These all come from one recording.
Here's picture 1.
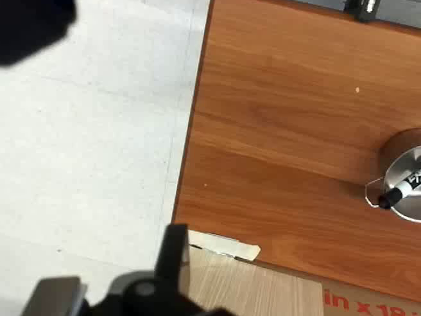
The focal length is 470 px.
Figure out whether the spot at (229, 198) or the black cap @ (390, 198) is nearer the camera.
Going with the black cap @ (390, 198).
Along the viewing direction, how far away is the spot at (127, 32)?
Roughly 144.1 cm.
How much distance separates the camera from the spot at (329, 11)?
The camera is 54.4 cm from the spot at (329, 11).
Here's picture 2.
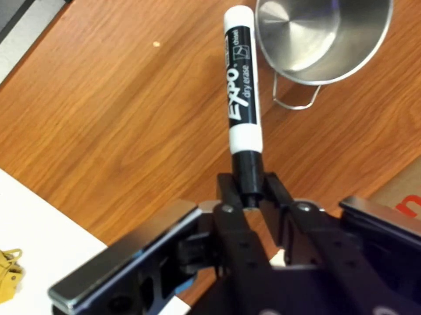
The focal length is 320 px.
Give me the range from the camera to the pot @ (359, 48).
26.7 cm.
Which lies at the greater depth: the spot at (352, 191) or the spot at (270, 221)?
Probably the spot at (352, 191).
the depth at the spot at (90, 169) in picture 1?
Its depth is about 164.4 cm.
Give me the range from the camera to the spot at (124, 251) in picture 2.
9.8 cm.
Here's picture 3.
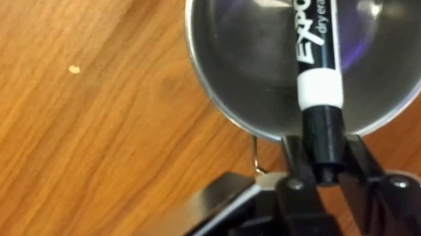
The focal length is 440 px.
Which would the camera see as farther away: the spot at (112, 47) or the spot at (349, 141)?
The more distant is the spot at (112, 47).
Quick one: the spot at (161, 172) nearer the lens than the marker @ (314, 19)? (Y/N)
N
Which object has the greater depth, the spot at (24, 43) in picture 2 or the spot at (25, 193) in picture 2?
The farther one is the spot at (25, 193) in picture 2.
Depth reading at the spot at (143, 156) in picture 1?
Depth: 158.4 cm.
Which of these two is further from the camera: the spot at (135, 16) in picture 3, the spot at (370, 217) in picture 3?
Farther: the spot at (135, 16) in picture 3
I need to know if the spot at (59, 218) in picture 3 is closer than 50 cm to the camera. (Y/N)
Y
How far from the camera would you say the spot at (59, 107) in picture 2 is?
29.0 cm or so.
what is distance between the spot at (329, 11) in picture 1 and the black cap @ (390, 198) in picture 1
About 22.6 cm, straight-line.
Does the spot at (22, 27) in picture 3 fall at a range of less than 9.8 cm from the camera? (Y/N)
N
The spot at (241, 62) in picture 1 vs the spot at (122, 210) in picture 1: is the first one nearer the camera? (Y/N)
Y
